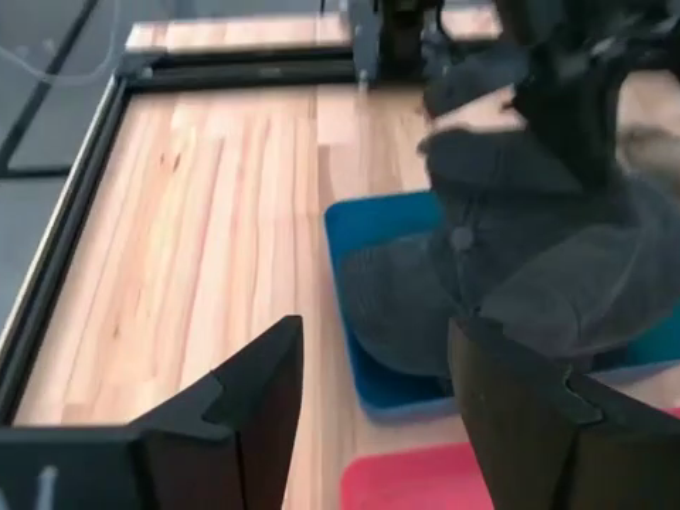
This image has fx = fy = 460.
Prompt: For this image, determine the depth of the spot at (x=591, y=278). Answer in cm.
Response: 29.5 centimetres

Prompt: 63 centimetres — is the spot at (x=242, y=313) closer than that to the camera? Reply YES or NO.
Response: YES

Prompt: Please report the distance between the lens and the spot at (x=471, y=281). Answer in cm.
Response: 33.1 centimetres

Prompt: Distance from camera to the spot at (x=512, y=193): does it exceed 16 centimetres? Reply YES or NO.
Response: YES

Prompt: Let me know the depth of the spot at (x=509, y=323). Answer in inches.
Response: 11.7 inches

